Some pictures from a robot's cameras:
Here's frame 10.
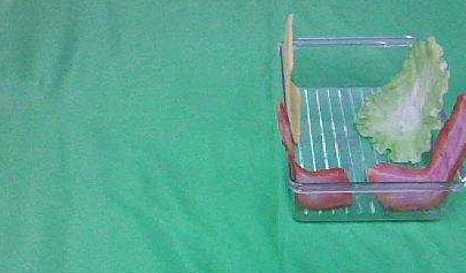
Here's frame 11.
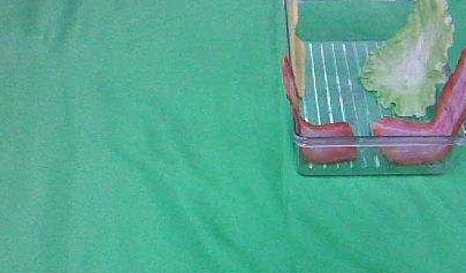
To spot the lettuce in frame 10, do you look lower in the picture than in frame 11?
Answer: yes
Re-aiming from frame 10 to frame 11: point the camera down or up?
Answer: down
